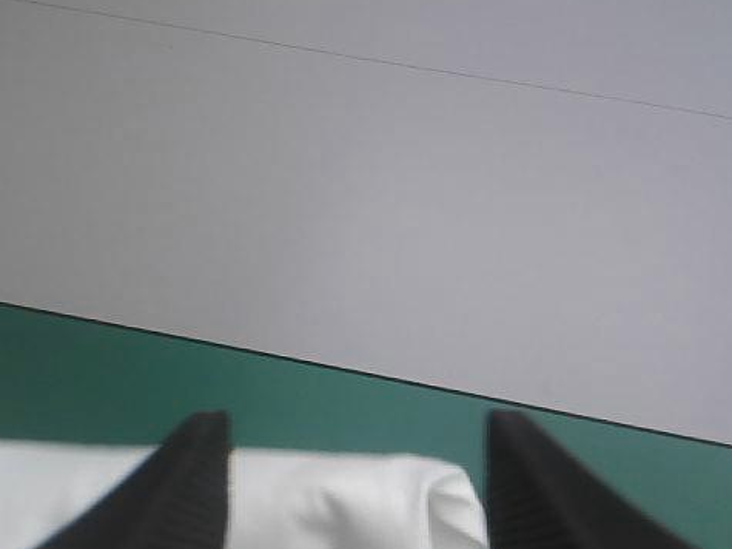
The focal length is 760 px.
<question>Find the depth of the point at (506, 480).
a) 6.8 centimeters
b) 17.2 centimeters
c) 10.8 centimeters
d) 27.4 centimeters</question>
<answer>c</answer>
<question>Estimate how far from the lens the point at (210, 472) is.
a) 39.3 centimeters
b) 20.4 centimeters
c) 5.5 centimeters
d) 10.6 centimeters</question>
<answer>d</answer>
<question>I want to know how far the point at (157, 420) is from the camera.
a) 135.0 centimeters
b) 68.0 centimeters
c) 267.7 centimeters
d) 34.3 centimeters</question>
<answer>d</answer>
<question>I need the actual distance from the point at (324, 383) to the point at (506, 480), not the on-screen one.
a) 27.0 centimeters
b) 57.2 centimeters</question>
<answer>a</answer>
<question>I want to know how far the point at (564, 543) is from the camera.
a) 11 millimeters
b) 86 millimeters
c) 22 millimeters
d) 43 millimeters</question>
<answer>b</answer>
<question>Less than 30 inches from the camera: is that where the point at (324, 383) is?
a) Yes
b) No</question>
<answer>a</answer>
